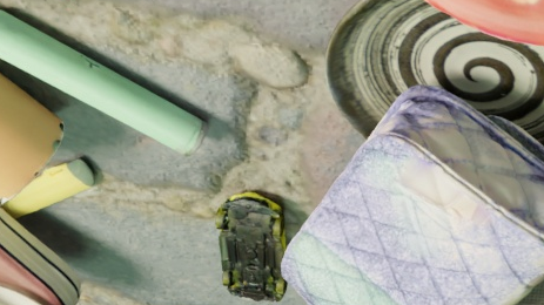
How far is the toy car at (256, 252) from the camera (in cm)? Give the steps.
Endpoints: (253, 191), (253, 299)
Physical size ≈ 8.0 cm
Apparent size = 299 - 191 = 108 px
Focal length ≈ 1080 px
Distance from the camera = focal length · physical size / apparent size = 1080 · 8.0 / 108 = 80.0 cm
